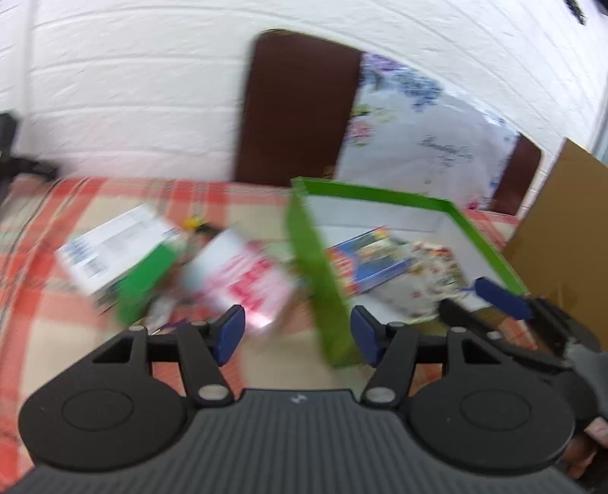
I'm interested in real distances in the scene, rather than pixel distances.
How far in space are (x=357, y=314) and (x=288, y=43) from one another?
37.4cm

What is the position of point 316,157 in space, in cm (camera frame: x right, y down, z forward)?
(3.3, -14.3, 44.9)

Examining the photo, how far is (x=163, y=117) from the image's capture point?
1.182 ft

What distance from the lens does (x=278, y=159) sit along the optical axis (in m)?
0.438

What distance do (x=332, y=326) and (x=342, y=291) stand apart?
3.8 cm

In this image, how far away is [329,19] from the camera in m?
0.319

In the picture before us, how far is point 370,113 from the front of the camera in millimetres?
411

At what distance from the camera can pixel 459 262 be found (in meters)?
0.395

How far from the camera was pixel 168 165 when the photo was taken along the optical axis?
411 mm

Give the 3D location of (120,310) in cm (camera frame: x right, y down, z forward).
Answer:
(-14.1, 5.2, 19.1)

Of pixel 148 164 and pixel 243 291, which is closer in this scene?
pixel 243 291

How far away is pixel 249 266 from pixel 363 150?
1.034 feet

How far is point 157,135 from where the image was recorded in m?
0.375

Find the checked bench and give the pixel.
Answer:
[34, 273]

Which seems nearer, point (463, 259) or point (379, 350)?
point (379, 350)

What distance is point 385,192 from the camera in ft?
1.235

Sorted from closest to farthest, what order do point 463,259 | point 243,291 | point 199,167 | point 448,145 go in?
point 243,291 → point 463,259 → point 199,167 → point 448,145

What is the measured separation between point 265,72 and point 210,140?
0.136 m
